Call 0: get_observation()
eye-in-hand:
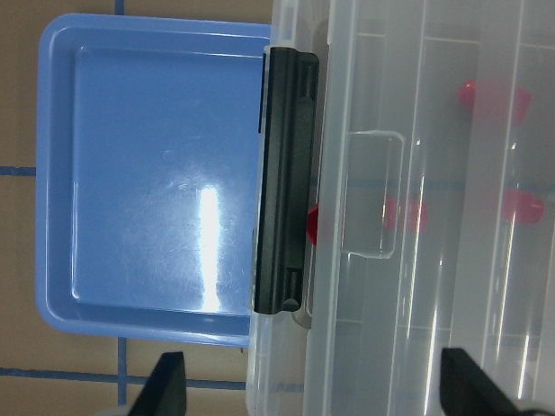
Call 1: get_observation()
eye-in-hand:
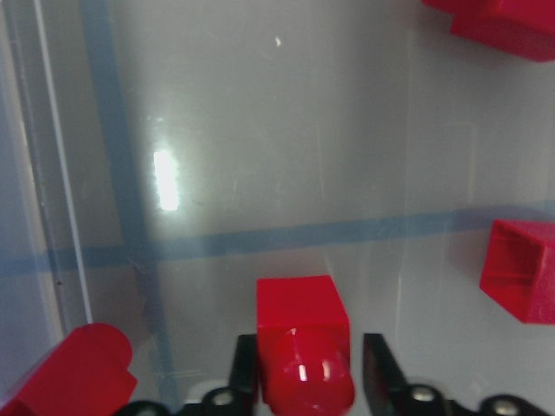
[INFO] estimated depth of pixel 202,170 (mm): 166
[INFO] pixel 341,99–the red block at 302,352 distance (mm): 94
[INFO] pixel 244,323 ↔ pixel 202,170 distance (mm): 70
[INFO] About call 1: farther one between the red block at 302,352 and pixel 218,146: pixel 218,146
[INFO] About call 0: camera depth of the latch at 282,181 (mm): 275
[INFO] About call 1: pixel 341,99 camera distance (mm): 161
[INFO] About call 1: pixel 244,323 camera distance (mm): 183
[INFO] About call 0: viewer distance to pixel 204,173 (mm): 450
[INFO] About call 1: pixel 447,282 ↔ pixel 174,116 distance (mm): 134
